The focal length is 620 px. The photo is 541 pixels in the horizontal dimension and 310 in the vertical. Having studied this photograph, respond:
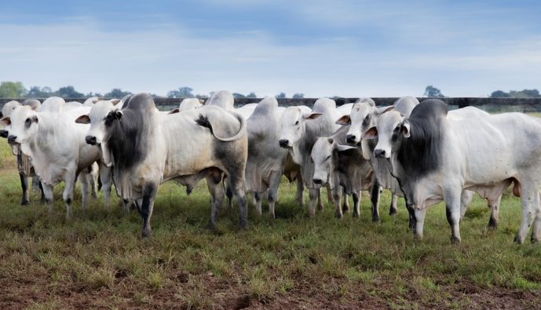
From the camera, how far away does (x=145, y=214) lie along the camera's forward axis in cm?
730

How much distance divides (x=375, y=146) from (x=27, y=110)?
456cm

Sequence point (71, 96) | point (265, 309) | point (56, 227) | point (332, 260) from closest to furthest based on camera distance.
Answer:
point (265, 309), point (332, 260), point (56, 227), point (71, 96)

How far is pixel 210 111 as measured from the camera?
26.0 ft

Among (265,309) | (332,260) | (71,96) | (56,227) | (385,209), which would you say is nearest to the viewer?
(265,309)

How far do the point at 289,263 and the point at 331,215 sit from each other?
8.02ft

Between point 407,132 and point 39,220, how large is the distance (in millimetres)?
4801

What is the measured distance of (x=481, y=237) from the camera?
7442 millimetres

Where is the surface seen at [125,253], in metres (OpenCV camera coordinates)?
(-1.52, 1.03, 6.54)

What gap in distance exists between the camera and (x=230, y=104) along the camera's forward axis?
382 inches

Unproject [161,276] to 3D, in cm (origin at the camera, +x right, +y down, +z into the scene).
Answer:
(-101, 113, 580)

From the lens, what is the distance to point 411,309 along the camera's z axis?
5134 millimetres

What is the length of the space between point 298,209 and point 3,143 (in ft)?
40.4

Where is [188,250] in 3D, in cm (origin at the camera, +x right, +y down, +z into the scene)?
(-88, 102, 668)

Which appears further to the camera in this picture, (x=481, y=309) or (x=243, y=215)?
(x=243, y=215)

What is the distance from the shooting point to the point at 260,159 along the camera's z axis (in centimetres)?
864

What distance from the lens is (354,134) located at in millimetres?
7517

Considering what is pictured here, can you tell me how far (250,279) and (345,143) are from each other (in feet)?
10.8

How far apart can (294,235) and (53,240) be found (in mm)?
2782

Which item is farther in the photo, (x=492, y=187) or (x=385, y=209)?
(x=385, y=209)

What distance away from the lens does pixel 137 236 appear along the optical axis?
24.0ft

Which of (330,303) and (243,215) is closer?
(330,303)

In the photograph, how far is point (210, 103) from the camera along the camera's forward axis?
982cm
